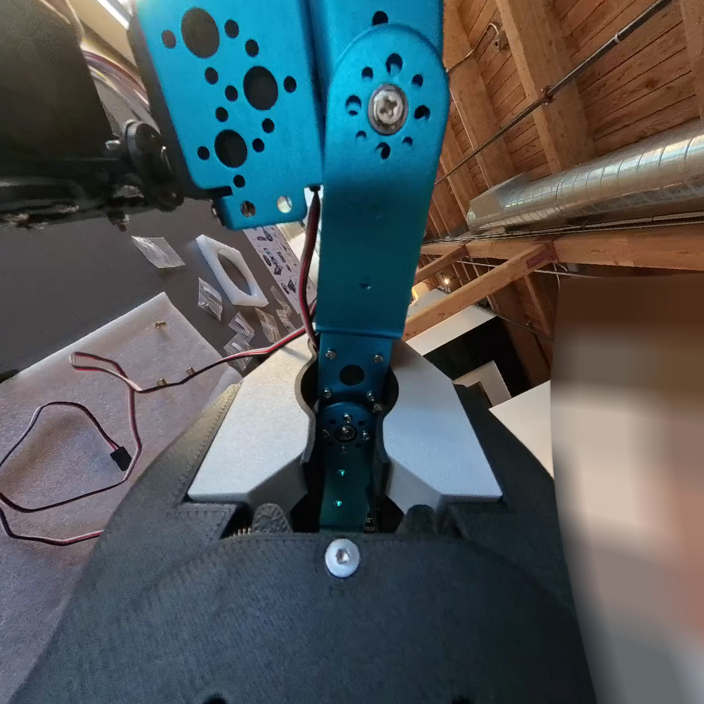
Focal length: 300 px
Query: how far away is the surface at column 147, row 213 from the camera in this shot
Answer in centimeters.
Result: 37.7 centimeters
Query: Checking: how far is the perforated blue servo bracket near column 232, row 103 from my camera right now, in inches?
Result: 2.6 inches
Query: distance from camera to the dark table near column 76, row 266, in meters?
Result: 0.242 meters
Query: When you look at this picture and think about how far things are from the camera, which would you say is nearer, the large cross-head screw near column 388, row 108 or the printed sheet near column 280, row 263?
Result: the large cross-head screw
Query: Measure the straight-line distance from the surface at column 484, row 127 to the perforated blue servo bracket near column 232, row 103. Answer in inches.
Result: 181.1 inches
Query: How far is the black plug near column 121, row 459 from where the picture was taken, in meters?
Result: 0.196 meters
